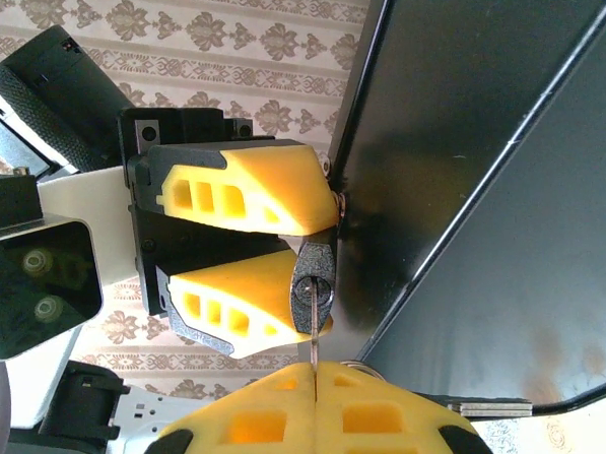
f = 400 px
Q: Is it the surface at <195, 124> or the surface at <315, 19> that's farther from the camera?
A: surface at <315, 19>
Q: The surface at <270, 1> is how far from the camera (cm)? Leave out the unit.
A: 74.0
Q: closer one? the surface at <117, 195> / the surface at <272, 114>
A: surface at <117, 195>
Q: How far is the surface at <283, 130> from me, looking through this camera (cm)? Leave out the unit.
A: 77.4
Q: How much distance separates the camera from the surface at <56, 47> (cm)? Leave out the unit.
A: 19.8
